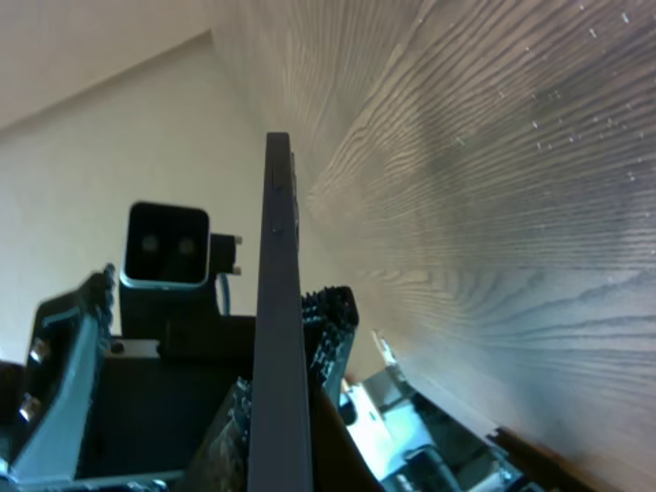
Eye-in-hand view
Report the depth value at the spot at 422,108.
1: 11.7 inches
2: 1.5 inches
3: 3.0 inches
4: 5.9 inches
1
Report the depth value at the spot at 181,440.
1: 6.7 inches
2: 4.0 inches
1
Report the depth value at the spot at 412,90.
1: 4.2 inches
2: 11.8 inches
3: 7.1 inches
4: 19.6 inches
2
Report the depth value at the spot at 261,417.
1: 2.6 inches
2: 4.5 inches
1
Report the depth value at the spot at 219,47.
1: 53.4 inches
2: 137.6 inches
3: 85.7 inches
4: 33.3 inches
4
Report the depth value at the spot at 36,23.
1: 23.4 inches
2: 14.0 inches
1
